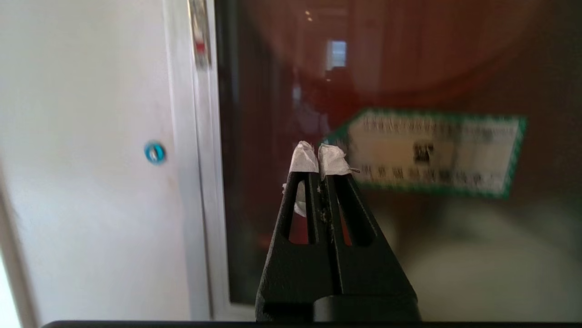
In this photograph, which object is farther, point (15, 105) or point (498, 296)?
point (15, 105)

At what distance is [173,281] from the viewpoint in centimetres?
78.7

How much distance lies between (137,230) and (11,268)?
0.439 meters

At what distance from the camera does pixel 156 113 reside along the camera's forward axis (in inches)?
25.77

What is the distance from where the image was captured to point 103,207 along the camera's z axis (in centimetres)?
74.1

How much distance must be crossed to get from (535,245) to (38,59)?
3.400ft

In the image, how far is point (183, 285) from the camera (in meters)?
0.789

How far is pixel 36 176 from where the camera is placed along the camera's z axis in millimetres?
734

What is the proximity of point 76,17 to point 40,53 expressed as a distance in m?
0.124

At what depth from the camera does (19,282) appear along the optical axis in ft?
2.770

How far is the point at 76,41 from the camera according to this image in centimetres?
62.9

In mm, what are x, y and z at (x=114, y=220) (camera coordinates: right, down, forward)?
(-462, 141, 749)

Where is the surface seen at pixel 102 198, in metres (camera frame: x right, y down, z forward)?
(-0.482, 0.083, 0.733)

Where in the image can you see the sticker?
(432, 152)

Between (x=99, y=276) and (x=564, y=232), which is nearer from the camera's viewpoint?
(x=564, y=232)

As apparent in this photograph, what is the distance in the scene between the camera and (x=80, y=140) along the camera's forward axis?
0.693 metres

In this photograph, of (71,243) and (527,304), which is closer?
(527,304)

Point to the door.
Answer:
[273,136]

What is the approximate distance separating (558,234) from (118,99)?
2.835 ft
